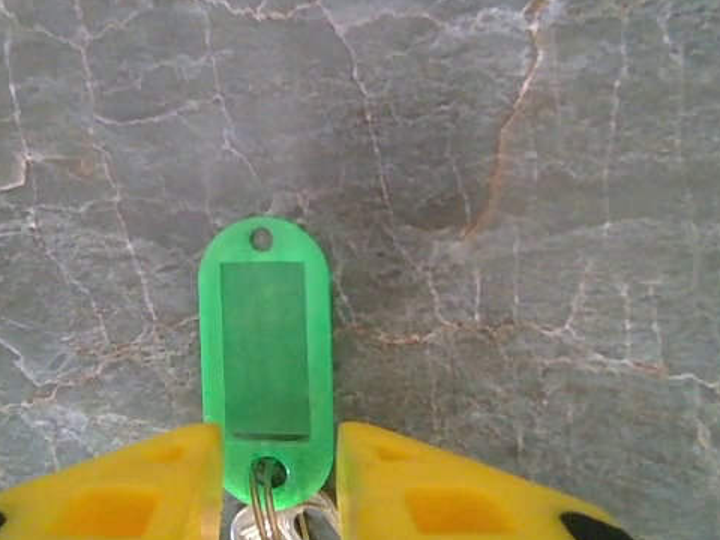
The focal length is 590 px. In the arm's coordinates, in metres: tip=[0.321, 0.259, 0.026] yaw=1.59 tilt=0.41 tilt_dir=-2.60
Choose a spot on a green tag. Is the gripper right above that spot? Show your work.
Green tag: at (264, 353)
Going straight down, the gripper lands at: (287, 437)
Gap right in the image ~ -0.004 m
Gap up in the image ~ 0.014 m
Image right, in the arm's axes = (cos(yaw), sin(yaw)) = (cos(1.59), sin(1.59)) = (-0.019, 1.000)
Image up, in the arm's axes = (-sin(yaw), cos(yaw)) = (-1.000, -0.019)
Move = gap right * image right + gap up * image up = -0.004 * (-0.019, 1.000) + 0.014 * (-1.000, -0.019) = (-0.014, -0.004) m
New position = tip + move = (0.321, 0.259) + (-0.014, -0.004) = (0.307, 0.255) m
Distance to move = sqrt((-0.014)**2 + (-0.004)**2) = 0.015 m
Lined up (within 0.02 m)? 0.015 < 0.02, so yes
